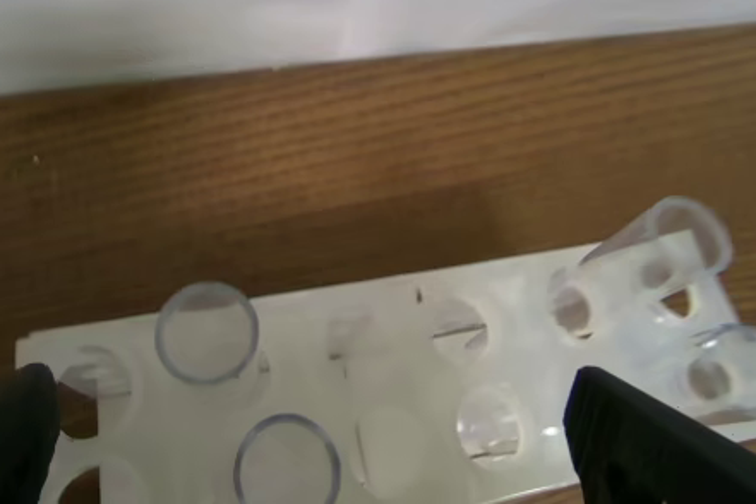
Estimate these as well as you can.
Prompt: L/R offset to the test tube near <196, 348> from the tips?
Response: 1.0 in left

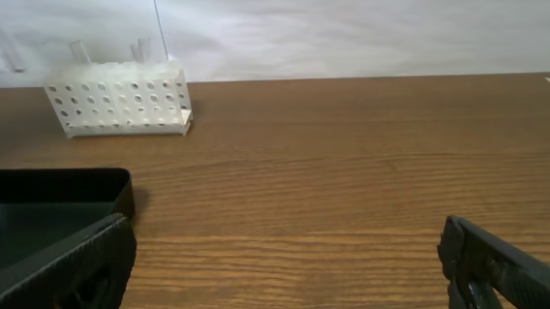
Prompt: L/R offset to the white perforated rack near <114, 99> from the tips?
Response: 10.2 in left

